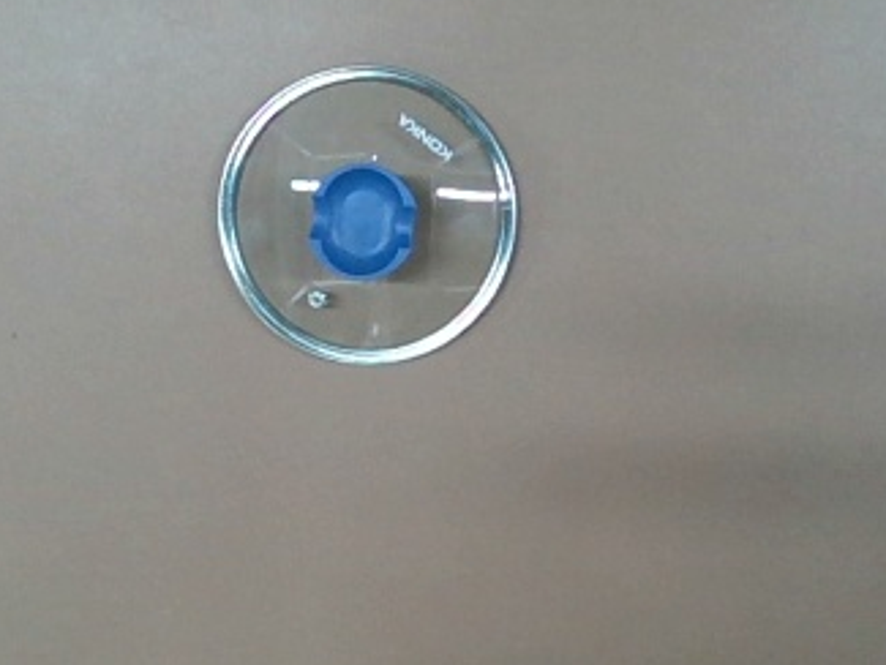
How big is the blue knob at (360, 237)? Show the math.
Physical size ≈ 6.1 cm
Endpoints: (357, 279), (368, 165)
Apparent size = √((368 − 357)² + (279 − 165)²) = 115 px
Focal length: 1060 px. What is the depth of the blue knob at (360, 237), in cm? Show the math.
Depth = focal length × physical size / apparent size = 1060 × 6.1 / 115 = 56.2 cm
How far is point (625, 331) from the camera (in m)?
0.630
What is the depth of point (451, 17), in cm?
59.7
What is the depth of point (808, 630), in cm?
66.5
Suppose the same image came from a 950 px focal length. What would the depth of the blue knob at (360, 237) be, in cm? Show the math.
Depth = focal length × physical size / apparent size = 950 × 6.1 / 115 = 50.4 cm
